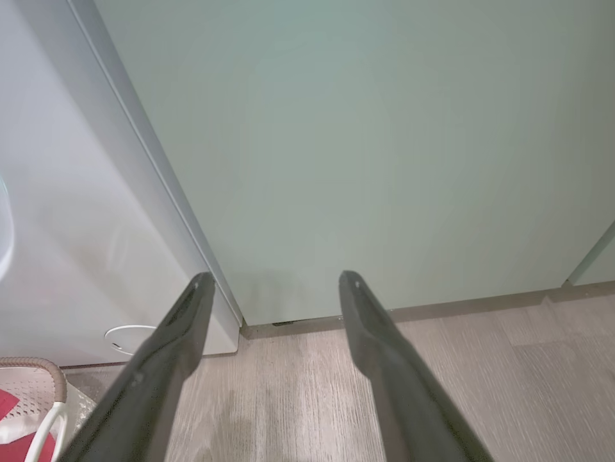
**Question:** The washing machine near [57, 193] is how far from the camera? I need it in metres.
**Answer:** Depth: 0.228 meters.

**Question:** is the spot at [561, 384] more distant from the lens than the spot at [4, 85]
**Answer:** yes

**Question:** how far away is the spot at [113, 318] from the camera in this shot
I need it in metres.
**Answer:** Roughly 0.362 meters from the viewpoint.

**Question:** Looking at this photo, what's the depth of the spot at [22, 274]? I need it in metres.
**Answer:** Estimated at 0.289 meters.

**Question:** Next: the spot at [548, 174] or the spot at [102, 27], which is closer to the camera?
**Answer:** Closer: the spot at [102, 27]

**Question:** How far is the spot at [113, 318] away from the washing machine near [57, 193]? I need it in metres.
**Answer:** Roughly 0.200 meters in a straight line.

**Question:** How much distance lies between the spot at [548, 174] and the spot at [102, 27], point to point? I need it in metres.
**Answer:** That's roughly 0.357 meters.

**Question:** What's the distance to the spot at [469, 132] from the camera position? I need it in metres.
**Answer:** That's 0.254 meters.

